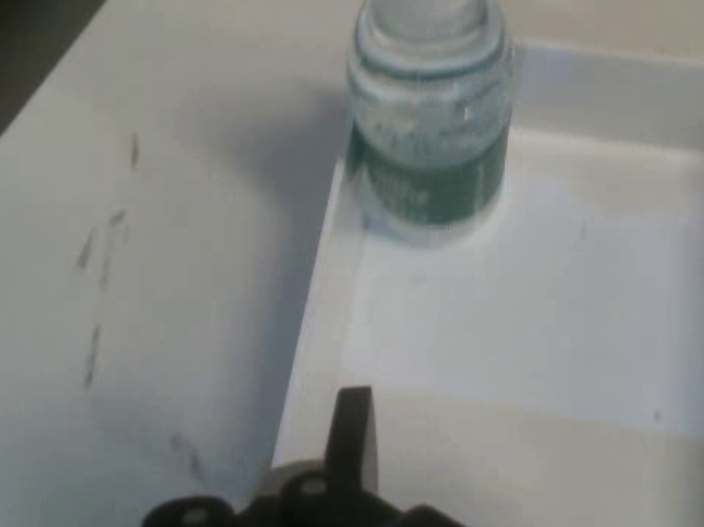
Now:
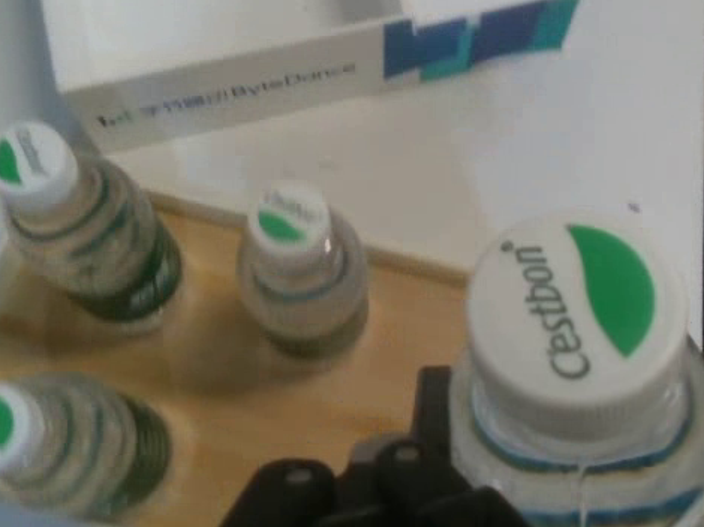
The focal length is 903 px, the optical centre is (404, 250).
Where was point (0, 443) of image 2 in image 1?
out of view
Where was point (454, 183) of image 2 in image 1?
out of view
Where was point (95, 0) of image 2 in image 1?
[358, 277]
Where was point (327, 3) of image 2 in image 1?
[673, 406]
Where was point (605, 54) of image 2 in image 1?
out of view
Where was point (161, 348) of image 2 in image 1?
out of view
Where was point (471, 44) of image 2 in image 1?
out of view
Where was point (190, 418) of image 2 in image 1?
out of view
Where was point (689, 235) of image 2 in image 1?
out of view
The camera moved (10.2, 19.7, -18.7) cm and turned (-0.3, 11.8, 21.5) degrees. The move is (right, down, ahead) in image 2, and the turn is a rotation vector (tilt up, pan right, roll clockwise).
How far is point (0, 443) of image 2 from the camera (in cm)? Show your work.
Same point in image 1: out of view, so can't triangulate
Depth by eye ≈ 32.7 cm
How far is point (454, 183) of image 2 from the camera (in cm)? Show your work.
Same point in image 1: out of view, so can't triangulate
Depth by eye ≈ 56.9 cm
